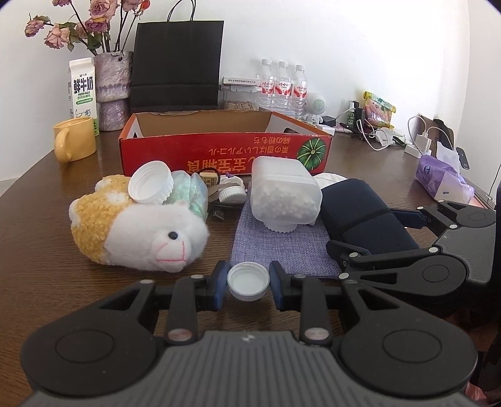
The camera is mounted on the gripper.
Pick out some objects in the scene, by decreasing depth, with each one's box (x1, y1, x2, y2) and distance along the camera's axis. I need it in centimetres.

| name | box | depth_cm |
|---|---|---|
| clear water bottle | [292, 64, 307, 118] | 71.1 |
| clear water bottle | [273, 61, 292, 110] | 69.4 |
| clear water bottle | [259, 59, 275, 108] | 68.7 |
| black paper bag | [131, 21, 224, 112] | 53.5 |
| milk carton | [68, 58, 99, 135] | 44.8 |
| purple tissue pack | [416, 155, 474, 204] | 35.0 |
| yellow mug | [54, 117, 96, 163] | 34.7 |
| red cardboard box | [119, 110, 332, 176] | 29.9 |
| white plastic lid | [219, 185, 246, 204] | 24.1 |
| gray cloth | [230, 199, 341, 278] | 21.2 |
| white plastic lid | [128, 161, 173, 204] | 18.1 |
| stuffed animal toy | [69, 175, 209, 273] | 14.8 |
| white plastic lid | [227, 262, 270, 301] | 13.9 |

